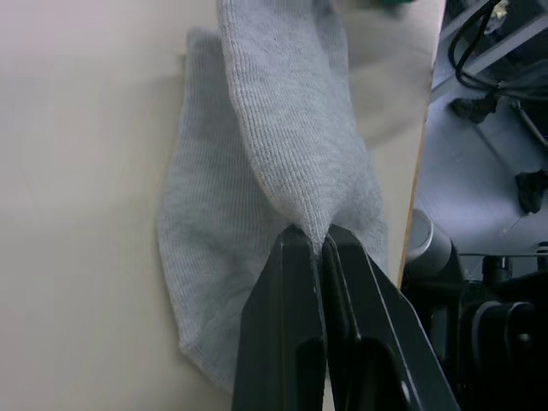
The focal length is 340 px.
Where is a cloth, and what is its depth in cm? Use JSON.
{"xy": [271, 157], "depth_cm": 8.7}
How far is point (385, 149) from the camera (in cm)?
19.3
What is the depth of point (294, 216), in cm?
8.2
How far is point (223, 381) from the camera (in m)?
0.103
